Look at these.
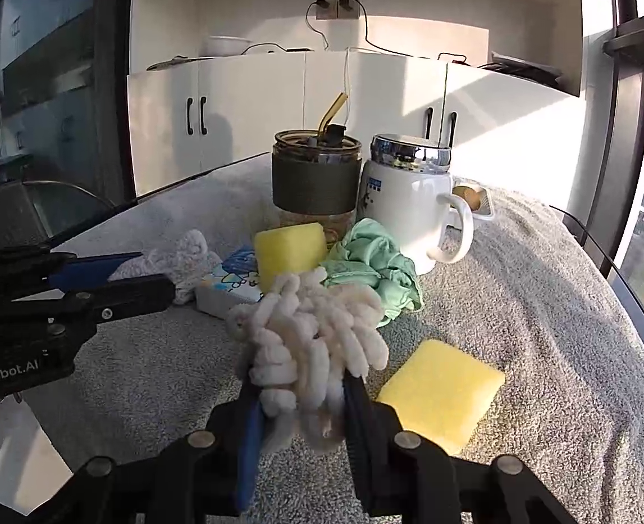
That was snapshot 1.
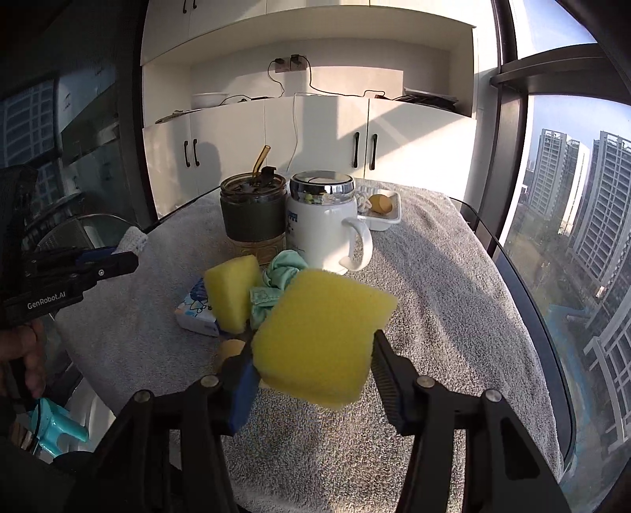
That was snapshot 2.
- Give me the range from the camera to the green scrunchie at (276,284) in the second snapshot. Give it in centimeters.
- 21.8 centimeters.
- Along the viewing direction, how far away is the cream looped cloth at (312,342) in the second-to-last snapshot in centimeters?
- 10.9 centimeters.
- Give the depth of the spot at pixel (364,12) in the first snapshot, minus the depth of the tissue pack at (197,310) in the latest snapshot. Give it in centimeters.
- 84.5 centimeters.
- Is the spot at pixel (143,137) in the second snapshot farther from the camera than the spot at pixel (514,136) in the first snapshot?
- Yes.
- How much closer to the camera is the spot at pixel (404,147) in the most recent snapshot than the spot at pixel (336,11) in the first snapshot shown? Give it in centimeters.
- 38.4 centimeters.
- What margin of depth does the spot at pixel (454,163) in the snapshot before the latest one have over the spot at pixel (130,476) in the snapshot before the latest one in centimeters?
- 77.5 centimeters.
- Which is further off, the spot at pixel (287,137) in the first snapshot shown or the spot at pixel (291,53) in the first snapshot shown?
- The spot at pixel (291,53) in the first snapshot shown.
